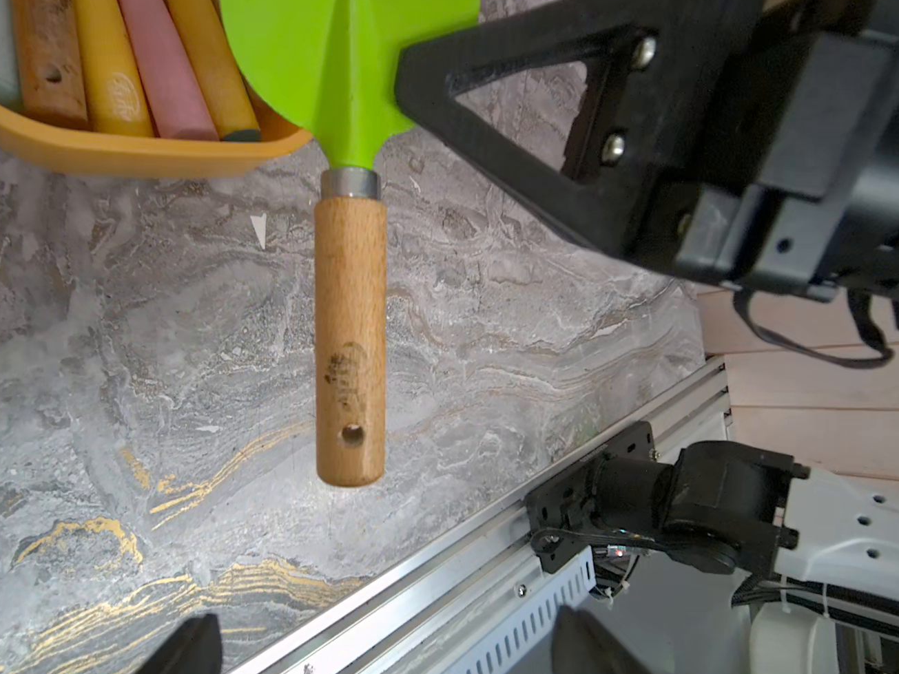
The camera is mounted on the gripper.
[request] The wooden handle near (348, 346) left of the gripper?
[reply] yep
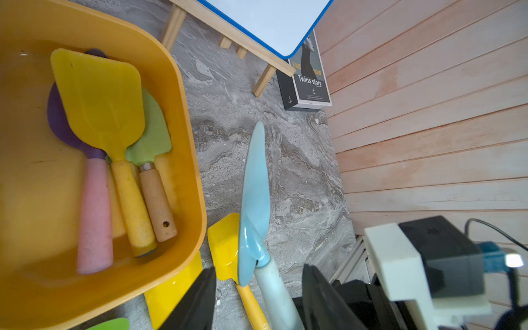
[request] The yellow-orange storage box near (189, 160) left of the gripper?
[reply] yep
